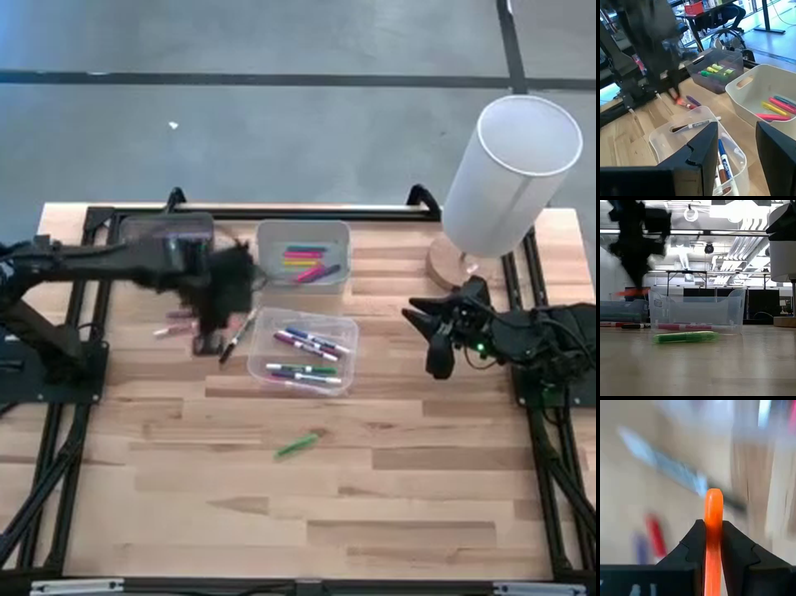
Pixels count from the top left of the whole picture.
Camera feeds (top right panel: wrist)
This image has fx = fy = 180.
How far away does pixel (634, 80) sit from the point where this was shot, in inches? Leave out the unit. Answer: 25.2
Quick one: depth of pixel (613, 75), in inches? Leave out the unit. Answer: 24.6
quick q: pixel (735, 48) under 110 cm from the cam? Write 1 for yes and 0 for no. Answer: 0
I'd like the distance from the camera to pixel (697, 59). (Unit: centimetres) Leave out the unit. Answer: 68.7
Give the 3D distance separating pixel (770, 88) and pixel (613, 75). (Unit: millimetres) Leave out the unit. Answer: 506
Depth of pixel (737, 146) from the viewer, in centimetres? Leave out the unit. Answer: 37.0
